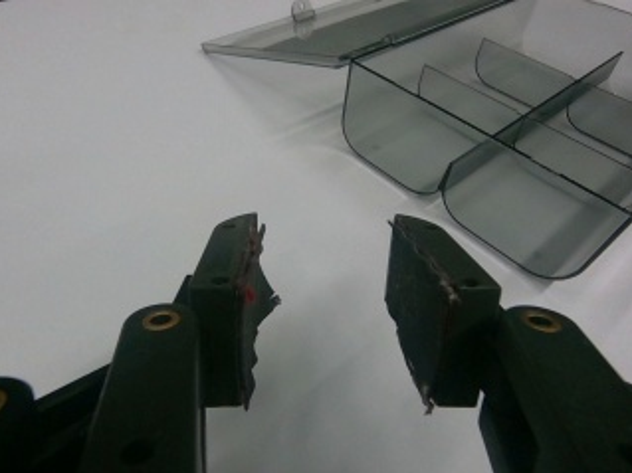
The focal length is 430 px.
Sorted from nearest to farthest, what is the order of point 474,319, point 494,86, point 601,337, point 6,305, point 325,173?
point 474,319 < point 6,305 < point 601,337 < point 325,173 < point 494,86

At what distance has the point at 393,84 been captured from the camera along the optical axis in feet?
0.58

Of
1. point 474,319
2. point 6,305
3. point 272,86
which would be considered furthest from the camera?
point 272,86

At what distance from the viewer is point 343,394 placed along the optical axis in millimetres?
135

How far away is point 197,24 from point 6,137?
0.16 meters

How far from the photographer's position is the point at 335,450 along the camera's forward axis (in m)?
0.12

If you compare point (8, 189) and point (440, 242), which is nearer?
point (440, 242)

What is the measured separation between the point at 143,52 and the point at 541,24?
26.0cm

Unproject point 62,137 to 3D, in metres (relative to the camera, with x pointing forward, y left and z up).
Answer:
(0.204, 0.126, 0.049)

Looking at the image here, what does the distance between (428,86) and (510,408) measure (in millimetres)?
207

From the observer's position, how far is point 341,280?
164 millimetres

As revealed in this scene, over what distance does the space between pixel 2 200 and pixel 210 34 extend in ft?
0.61

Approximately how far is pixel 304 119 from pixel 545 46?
0.598ft

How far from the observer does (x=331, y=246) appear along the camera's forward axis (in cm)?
17.5

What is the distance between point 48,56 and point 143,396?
28.0cm

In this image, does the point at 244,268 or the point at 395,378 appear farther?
the point at 395,378

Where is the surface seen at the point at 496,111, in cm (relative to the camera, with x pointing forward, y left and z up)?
(25.6, -10.4, 7.2)

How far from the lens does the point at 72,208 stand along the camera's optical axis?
173 millimetres

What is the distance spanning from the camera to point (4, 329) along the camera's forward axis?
0.14 meters

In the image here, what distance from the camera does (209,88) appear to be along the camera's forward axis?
9.70 inches

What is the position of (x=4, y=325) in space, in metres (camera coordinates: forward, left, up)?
(0.135, 0.104, -0.030)

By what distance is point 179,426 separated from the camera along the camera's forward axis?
0.166ft
